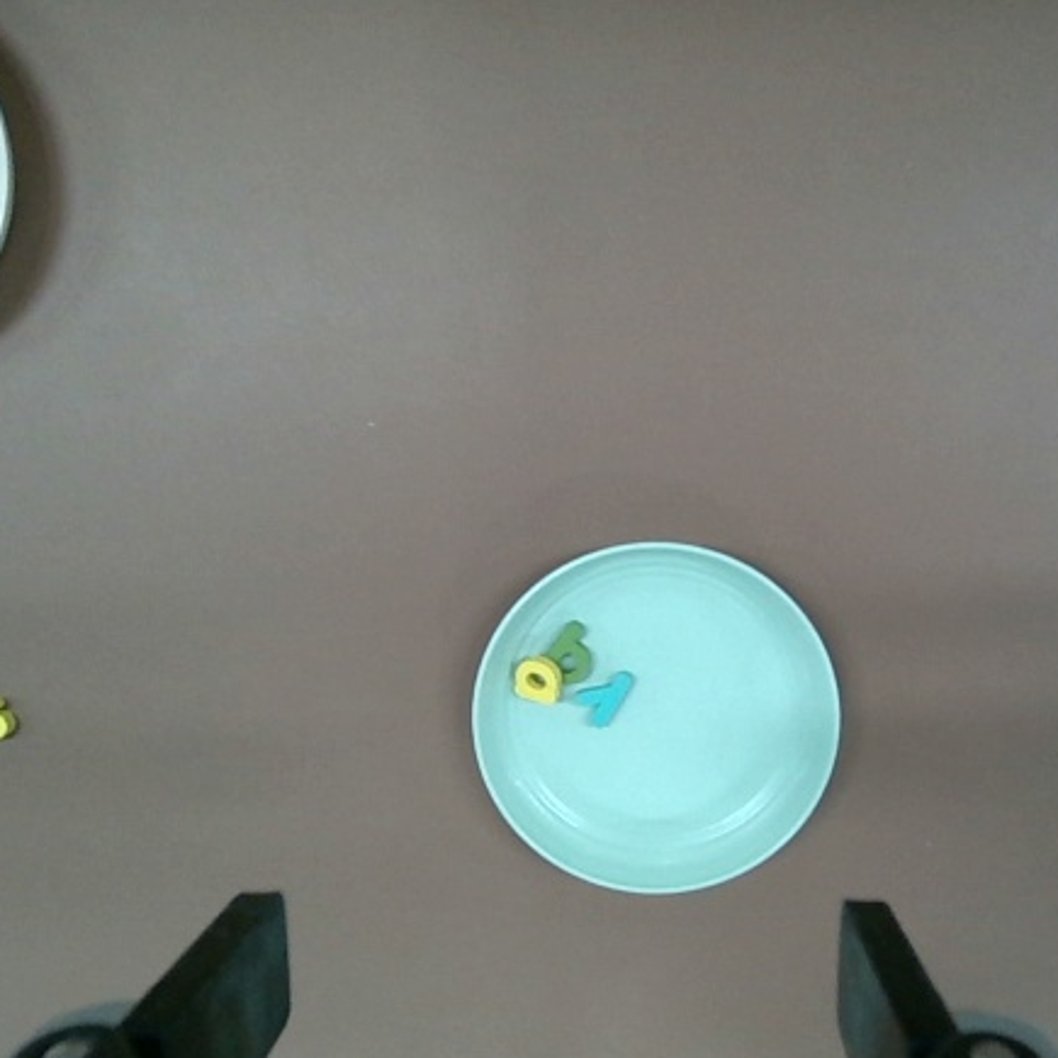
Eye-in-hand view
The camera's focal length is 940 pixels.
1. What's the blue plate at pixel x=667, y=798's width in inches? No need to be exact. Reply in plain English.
The blue plate at pixel x=667, y=798: about 8 inches.
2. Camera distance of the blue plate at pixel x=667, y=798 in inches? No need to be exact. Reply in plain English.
21 inches from the camera.
